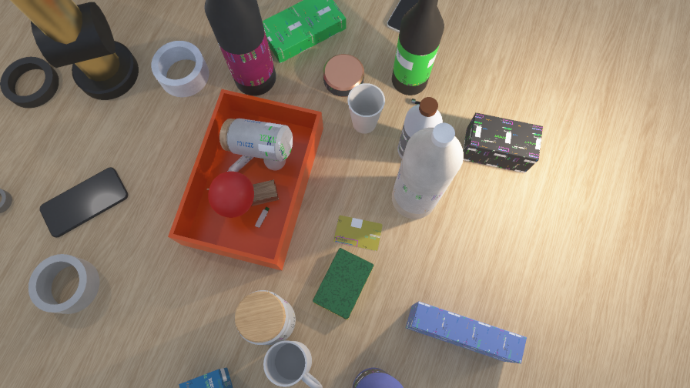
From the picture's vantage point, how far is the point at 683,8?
1096 mm

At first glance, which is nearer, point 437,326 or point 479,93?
point 437,326

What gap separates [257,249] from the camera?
94.1 centimetres

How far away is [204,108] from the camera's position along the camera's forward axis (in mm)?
1029

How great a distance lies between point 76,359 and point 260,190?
444 millimetres

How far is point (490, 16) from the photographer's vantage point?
3.582ft

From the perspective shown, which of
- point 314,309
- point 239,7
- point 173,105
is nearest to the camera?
point 239,7

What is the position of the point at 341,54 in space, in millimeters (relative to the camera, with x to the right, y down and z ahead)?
(-7, -289, 1028)

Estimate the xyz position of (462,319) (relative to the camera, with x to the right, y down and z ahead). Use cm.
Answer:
(19.3, 20.7, 81.7)

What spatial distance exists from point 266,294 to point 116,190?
1.348ft

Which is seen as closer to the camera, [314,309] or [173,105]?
[314,309]

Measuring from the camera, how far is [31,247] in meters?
0.947

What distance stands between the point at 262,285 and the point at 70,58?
0.543m

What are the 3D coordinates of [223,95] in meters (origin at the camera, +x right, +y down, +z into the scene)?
(-0.234, -0.191, 0.957)

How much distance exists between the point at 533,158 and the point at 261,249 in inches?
21.03

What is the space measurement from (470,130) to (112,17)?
0.812 m

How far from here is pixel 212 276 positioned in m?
0.930

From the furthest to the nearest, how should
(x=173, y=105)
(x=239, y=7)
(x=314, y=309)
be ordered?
1. (x=173, y=105)
2. (x=314, y=309)
3. (x=239, y=7)

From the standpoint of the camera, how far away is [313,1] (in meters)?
1.059

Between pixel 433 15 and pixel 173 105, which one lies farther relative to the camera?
pixel 173 105

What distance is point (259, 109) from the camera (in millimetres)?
989

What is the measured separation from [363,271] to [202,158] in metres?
0.365

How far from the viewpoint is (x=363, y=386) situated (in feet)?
2.258
